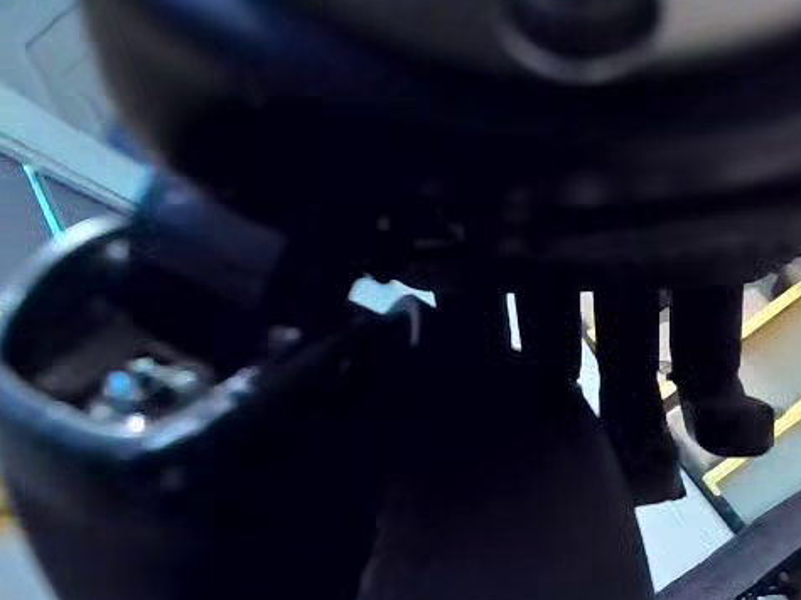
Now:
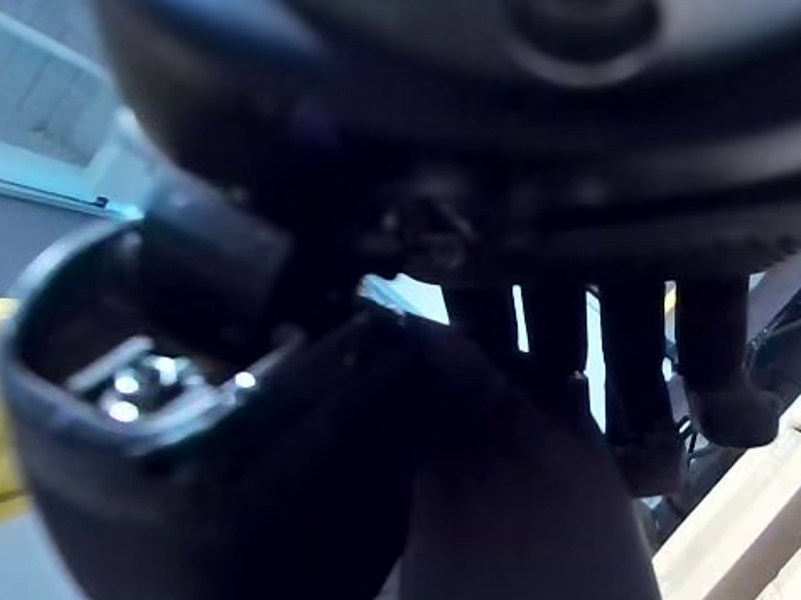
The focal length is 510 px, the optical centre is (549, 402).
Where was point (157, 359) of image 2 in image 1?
moved
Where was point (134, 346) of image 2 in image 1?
moved
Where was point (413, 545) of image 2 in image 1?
moved
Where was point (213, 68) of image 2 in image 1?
on the gripper
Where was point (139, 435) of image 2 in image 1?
moved
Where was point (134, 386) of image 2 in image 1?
moved
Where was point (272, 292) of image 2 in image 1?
on the gripper
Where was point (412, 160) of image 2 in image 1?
on the gripper
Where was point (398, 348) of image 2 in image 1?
on the gripper
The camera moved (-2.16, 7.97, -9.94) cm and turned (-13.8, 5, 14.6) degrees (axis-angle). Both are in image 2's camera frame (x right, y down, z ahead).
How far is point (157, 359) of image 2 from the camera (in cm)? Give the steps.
Same point in image 1: it moved, so can't triangulate
Estimated depth ≈ 5.5 cm
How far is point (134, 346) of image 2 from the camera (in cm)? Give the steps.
Same point in image 1: it moved, so can't triangulate
Estimated depth ≈ 5.7 cm
